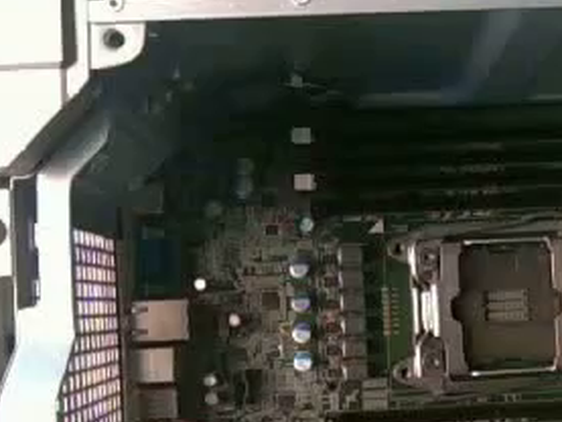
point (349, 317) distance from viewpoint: 0.35 meters.
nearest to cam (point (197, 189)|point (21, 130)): Point (21, 130).
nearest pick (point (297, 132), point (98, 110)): Point (98, 110).
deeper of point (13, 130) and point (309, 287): Point (309, 287).
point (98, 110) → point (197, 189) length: 0.13 meters.
